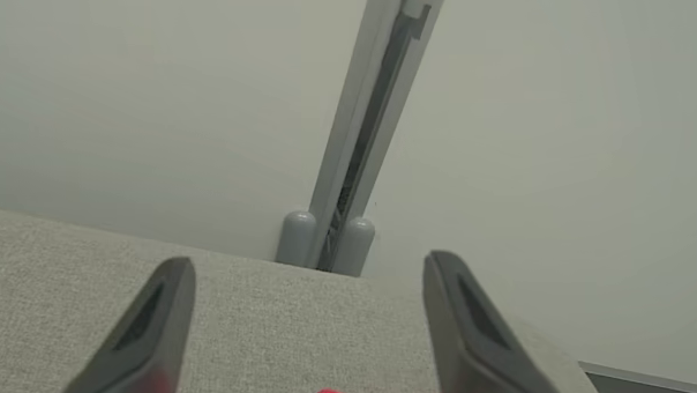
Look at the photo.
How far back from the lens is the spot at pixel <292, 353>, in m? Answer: I'd estimate 0.332 m.
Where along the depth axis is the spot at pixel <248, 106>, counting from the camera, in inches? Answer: Roughly 23.9 in.
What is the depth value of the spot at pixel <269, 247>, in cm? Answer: Depth: 70.2 cm.
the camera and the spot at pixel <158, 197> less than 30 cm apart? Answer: no
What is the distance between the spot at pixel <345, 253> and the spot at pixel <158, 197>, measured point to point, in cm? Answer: Somewhere around 23.2 cm.
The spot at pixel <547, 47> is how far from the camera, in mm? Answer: Its depth is about 598 mm.
